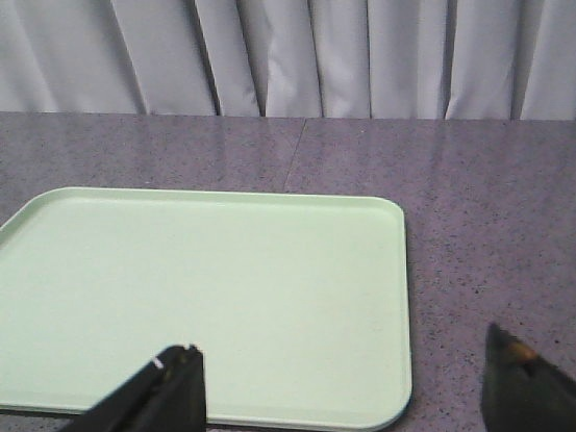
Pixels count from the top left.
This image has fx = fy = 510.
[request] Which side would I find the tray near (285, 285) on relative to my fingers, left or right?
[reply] I'd say left.
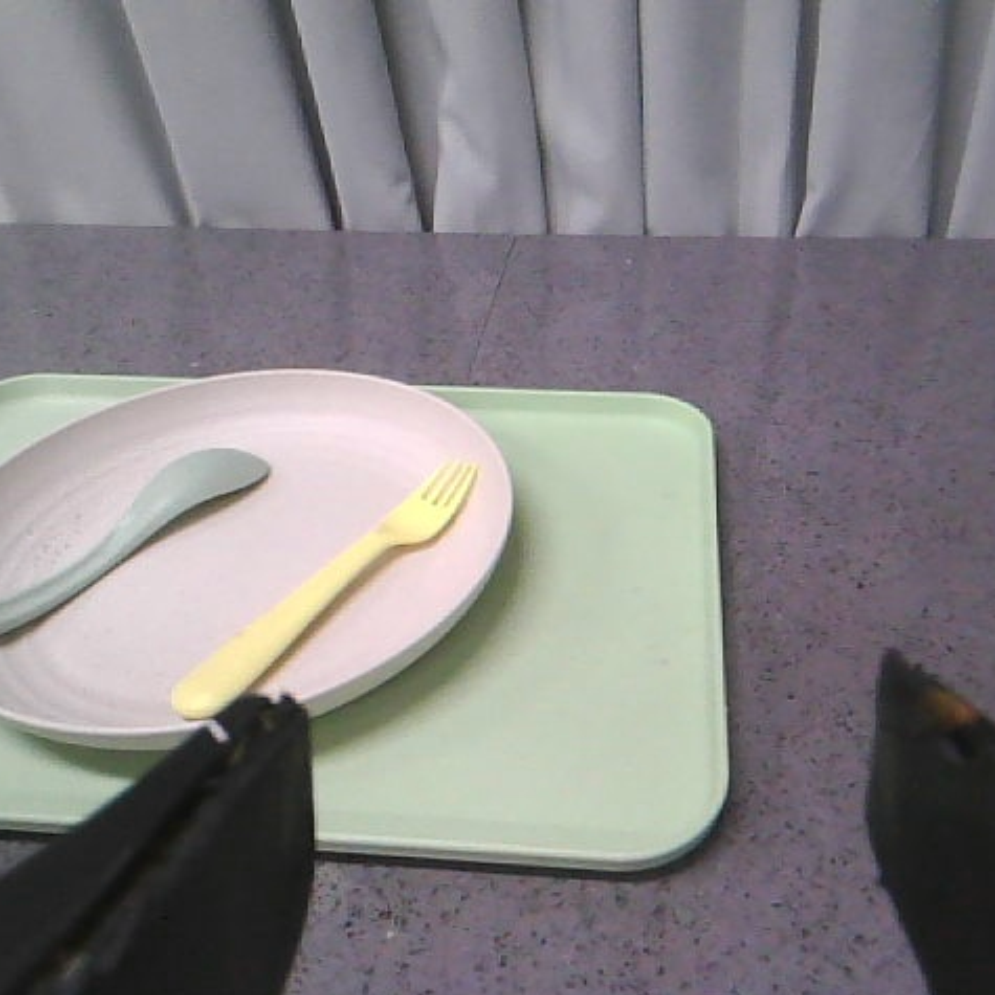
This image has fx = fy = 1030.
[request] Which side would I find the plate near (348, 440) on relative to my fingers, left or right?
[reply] I'd say left.
